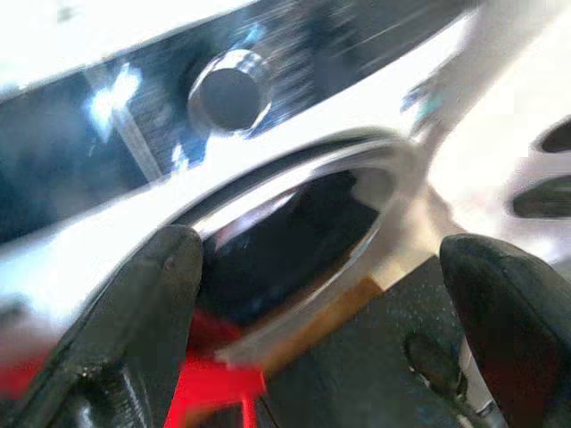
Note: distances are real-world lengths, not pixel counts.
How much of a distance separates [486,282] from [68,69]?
0.628 ft

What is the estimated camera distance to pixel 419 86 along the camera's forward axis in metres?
0.359

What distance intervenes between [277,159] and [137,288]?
0.243 metres

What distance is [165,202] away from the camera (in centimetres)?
26.0

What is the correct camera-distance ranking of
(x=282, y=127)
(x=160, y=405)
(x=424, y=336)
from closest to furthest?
(x=160, y=405)
(x=282, y=127)
(x=424, y=336)

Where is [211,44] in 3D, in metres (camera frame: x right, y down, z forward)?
(-0.044, -0.095, 0.204)

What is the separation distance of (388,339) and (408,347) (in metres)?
0.042

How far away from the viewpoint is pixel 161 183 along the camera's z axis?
24.4 cm

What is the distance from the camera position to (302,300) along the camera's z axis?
69.9 cm

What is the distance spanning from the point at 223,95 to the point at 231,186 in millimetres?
80

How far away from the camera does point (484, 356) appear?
81mm

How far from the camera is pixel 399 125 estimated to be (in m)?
0.390

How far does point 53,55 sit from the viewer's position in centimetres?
16.3

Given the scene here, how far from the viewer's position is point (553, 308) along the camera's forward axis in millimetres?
62

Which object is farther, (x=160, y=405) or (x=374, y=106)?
(x=374, y=106)

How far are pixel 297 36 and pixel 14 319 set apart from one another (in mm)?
276

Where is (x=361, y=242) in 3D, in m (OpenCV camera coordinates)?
(0.132, 0.052, 0.655)

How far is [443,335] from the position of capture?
0.765 meters

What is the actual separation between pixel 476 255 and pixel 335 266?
617 millimetres

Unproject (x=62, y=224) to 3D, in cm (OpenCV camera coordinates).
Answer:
(-13.9, 0.7, 22.2)

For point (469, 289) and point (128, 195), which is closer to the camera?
point (469, 289)

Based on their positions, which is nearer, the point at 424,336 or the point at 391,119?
the point at 391,119

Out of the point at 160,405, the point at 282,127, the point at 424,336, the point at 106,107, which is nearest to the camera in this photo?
the point at 160,405
